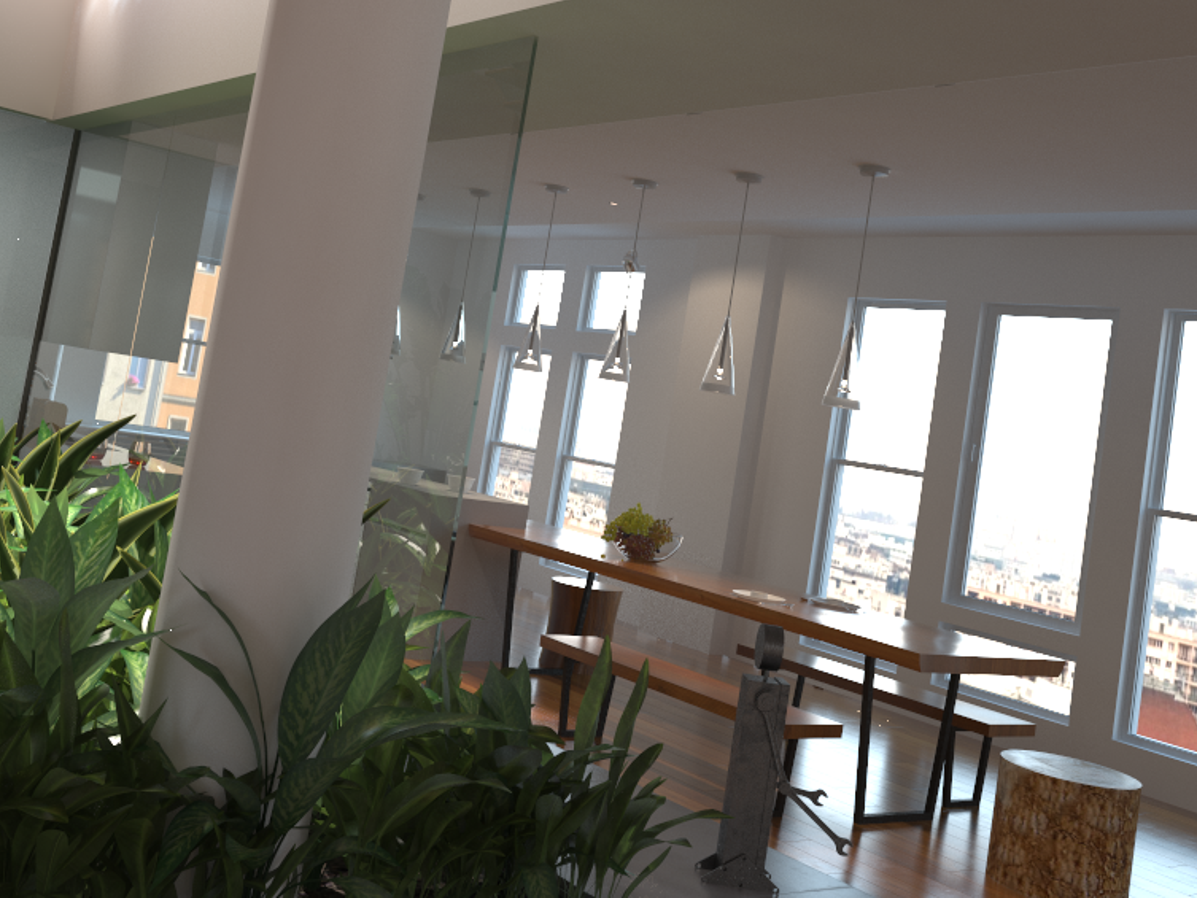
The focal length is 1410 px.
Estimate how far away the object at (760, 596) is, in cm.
586.1
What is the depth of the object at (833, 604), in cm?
607.1
